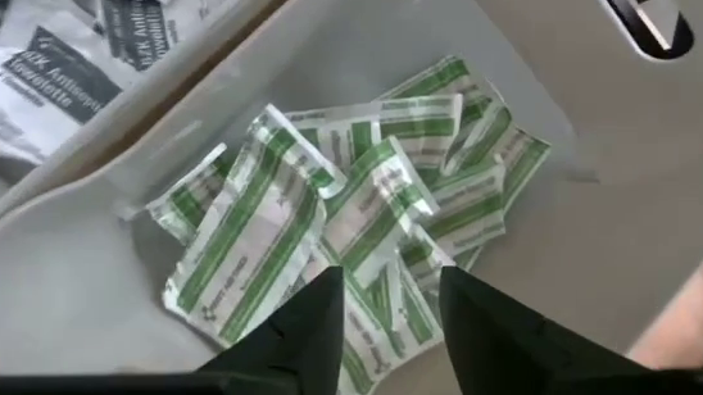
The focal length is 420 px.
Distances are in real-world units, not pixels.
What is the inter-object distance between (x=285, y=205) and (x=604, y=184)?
0.133 m

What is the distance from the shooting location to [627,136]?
167 mm

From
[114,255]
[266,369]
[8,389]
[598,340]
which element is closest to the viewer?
[8,389]

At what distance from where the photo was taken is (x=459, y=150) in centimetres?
17.7

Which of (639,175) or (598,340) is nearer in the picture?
(598,340)

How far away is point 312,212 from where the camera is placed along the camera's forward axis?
0.513 feet

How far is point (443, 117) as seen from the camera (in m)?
0.166

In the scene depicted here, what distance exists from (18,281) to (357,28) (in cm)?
14.2

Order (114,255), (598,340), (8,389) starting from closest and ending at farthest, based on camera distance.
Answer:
(8,389) → (598,340) → (114,255)

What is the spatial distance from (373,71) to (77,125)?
0.113 meters

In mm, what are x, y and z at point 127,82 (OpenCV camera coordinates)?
(-81, -41, 151)

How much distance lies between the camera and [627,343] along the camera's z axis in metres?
0.113

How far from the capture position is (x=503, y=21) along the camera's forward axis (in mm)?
182

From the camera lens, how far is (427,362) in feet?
0.598

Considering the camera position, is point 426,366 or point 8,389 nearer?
point 8,389

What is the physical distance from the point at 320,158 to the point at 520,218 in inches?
3.87

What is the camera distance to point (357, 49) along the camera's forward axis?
6.82 inches

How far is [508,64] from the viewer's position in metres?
0.185

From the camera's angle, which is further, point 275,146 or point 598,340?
point 275,146

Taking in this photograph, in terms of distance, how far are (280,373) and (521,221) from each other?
160mm

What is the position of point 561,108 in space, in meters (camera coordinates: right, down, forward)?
(0.096, -0.041, 0.190)

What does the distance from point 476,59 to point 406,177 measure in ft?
0.214

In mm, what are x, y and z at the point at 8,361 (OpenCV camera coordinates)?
(-73, 35, 87)
